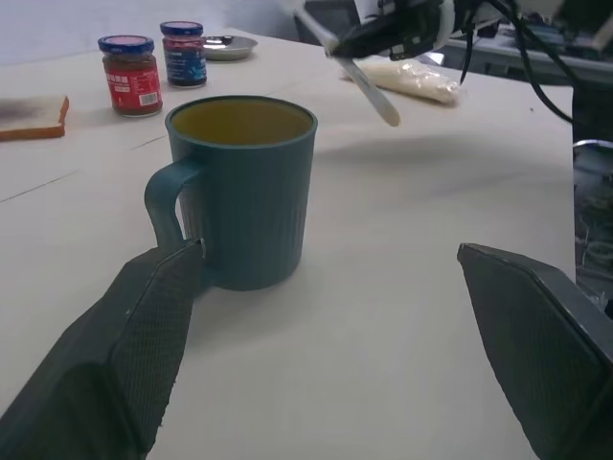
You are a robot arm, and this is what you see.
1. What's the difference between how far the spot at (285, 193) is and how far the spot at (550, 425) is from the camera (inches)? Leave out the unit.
5.2
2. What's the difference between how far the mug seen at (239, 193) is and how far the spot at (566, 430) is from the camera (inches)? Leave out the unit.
4.9
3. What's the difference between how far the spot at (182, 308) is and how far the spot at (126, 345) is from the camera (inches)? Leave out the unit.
0.9
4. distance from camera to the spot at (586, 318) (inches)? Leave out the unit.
2.4
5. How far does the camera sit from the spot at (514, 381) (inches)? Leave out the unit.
3.0
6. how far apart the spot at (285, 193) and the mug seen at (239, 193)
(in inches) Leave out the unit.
1.0
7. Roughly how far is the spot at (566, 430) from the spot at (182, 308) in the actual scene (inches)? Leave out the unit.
3.0
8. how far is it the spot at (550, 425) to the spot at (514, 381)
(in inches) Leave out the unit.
0.4
